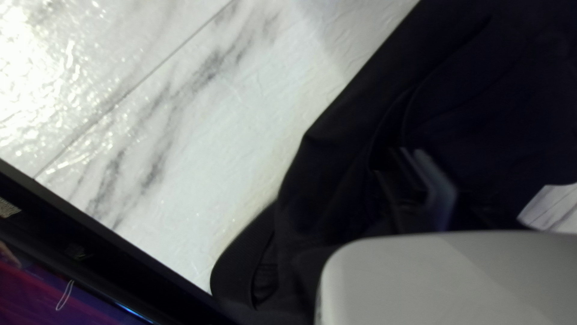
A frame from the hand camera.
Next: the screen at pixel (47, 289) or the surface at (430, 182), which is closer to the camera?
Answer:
The surface at (430, 182)
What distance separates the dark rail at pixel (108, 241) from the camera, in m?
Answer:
0.184 m
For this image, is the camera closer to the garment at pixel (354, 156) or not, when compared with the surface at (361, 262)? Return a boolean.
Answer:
False
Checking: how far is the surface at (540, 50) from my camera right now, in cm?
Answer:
20.5 cm
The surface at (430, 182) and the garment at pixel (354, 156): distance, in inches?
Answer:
3.2 in
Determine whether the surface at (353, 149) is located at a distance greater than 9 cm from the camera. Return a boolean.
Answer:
True
